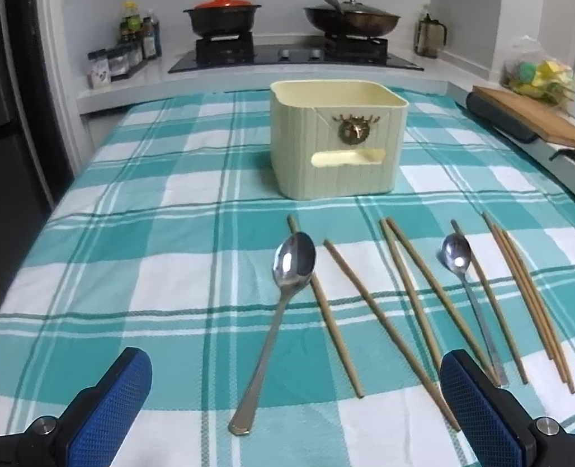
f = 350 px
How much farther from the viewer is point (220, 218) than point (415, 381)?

6.6 inches

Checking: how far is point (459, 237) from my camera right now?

13.3 inches

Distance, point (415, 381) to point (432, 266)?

5.6 inches

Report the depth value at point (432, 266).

13.3 inches

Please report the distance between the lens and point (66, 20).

24.6 inches

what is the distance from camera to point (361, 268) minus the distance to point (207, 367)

3.4 inches

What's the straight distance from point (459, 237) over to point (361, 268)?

4.5 inches

